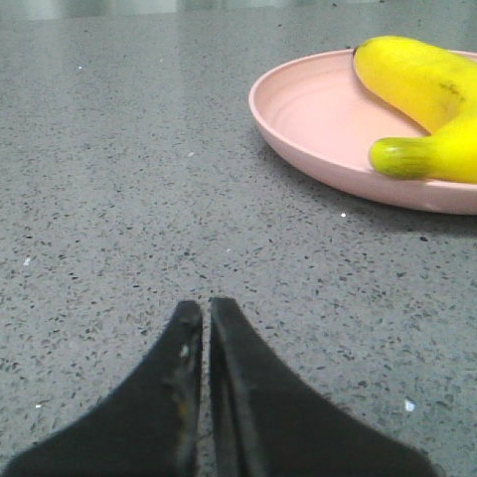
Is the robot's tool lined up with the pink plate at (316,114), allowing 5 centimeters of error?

Nope

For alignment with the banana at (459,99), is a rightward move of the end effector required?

Yep

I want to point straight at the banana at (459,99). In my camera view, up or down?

Up

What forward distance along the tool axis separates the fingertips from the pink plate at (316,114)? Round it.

23 centimeters

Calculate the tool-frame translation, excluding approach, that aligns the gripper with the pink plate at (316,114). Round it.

Right 8 centimeters; up 2 centimeters

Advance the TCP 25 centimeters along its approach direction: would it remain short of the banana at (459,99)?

Nope

